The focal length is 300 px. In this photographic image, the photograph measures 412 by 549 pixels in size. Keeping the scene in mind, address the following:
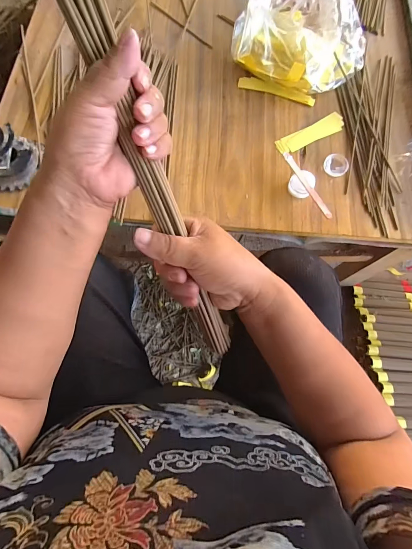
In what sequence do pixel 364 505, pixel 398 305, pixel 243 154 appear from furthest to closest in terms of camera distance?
pixel 398 305 → pixel 243 154 → pixel 364 505

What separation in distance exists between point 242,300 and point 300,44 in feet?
1.377

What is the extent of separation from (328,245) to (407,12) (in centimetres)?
48.3

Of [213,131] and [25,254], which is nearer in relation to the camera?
[25,254]

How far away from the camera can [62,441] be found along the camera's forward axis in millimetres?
229

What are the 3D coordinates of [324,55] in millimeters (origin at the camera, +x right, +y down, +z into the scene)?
(196, -362, 470)

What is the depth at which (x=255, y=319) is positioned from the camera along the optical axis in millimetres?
279

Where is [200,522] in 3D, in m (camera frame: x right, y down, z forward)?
(-0.003, 0.138, 0.178)

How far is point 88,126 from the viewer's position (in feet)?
0.643

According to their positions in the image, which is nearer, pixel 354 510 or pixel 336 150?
pixel 354 510

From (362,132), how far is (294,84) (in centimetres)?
14.0

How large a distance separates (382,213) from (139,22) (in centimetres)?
54.7

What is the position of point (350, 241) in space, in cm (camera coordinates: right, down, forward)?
(22.1, -5.2, 45.2)

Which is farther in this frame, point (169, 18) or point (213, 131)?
point (169, 18)

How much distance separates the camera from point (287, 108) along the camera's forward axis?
50.1 cm

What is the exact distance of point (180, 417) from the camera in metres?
0.262

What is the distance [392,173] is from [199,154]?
309mm

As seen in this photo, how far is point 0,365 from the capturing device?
0.231 metres

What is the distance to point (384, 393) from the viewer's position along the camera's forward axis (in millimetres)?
638

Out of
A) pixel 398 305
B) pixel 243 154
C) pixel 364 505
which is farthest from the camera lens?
pixel 398 305

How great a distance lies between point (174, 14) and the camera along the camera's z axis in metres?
0.543

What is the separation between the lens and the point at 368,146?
18.70 inches

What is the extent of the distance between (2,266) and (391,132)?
0.585 m
